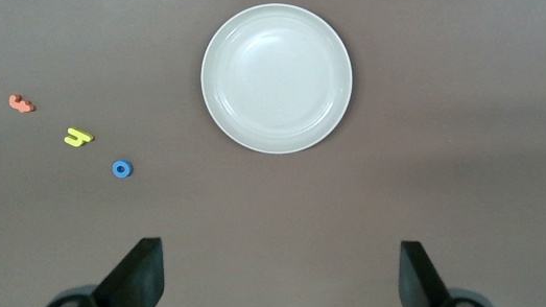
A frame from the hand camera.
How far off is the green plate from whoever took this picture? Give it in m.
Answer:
Not in view
